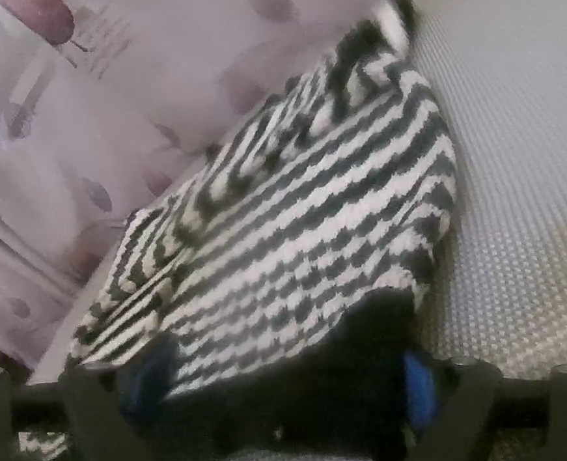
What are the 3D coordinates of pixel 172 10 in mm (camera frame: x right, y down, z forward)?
(-165, -326, 650)

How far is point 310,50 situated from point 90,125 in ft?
1.38

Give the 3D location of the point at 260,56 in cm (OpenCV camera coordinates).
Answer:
(-3.4, -25.7, 68.3)

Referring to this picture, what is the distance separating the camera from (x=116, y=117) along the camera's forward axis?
0.79 metres

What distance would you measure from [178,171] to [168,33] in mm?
253

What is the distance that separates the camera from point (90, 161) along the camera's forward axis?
2.813 feet

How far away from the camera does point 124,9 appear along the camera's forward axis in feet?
2.14

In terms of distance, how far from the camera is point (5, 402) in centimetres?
7.2

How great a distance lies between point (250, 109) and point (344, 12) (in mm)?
211

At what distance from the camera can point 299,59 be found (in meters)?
0.68

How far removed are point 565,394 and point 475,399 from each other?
0.02 meters

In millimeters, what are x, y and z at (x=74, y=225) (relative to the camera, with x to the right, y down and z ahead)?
(-435, -10, 941)

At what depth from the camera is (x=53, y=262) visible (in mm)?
961

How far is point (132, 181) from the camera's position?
0.87m

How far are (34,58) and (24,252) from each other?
1.416 ft

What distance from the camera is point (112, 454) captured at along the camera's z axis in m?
0.06

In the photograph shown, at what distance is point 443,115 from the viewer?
0.24 metres

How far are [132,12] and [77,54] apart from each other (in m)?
0.11
